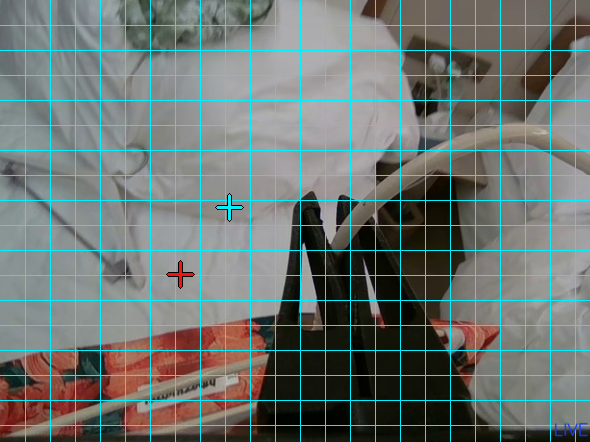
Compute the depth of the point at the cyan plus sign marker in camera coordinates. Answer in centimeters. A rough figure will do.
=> 94 centimeters or so.
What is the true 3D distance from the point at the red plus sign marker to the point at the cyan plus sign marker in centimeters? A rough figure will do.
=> Just about 19 centimeters.
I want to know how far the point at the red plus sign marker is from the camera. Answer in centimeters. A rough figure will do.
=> Roughly 85 centimeters.
